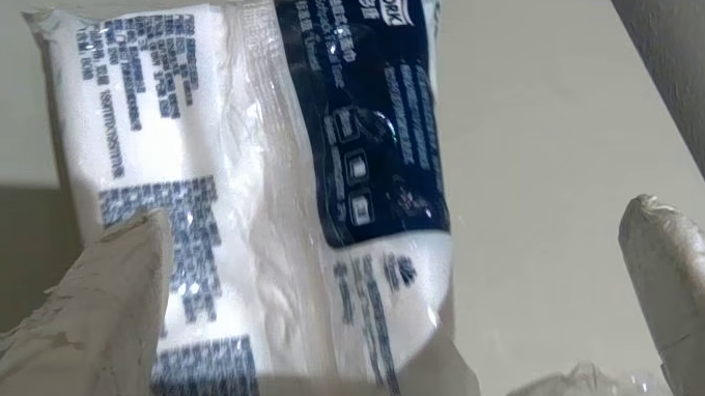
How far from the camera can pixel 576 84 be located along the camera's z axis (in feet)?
0.863

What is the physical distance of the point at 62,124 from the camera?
16.8 cm

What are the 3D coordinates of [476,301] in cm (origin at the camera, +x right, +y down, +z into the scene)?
(4.1, 3.4, 22.0)

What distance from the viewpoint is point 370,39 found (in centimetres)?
18.1

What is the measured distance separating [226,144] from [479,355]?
107mm

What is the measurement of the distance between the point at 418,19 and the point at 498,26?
76mm

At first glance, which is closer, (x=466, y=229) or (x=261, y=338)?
(x=261, y=338)

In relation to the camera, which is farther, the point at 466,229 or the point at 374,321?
the point at 466,229

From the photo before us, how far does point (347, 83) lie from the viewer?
0.176m

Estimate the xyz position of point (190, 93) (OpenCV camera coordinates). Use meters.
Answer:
(-0.042, -0.026, 0.174)

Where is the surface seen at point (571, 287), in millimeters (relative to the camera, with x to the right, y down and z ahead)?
(79, 33, 240)

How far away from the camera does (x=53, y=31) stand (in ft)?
0.570

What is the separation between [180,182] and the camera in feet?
0.550

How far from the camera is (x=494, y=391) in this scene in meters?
0.214

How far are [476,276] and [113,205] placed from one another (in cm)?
11.9

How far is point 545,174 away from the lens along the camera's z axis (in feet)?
0.808

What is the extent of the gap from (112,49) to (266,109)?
41 millimetres

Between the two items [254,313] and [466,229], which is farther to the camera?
[466,229]

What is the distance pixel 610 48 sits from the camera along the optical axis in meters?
0.275

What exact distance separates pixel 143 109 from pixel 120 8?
0.039 metres
